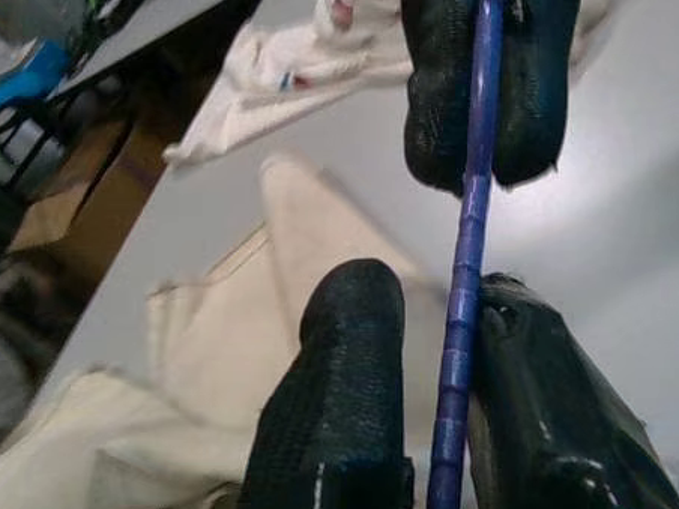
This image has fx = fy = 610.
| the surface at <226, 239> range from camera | 610 mm. |
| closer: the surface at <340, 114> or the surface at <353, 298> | The surface at <353, 298>. |
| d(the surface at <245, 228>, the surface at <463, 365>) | 530 mm. |
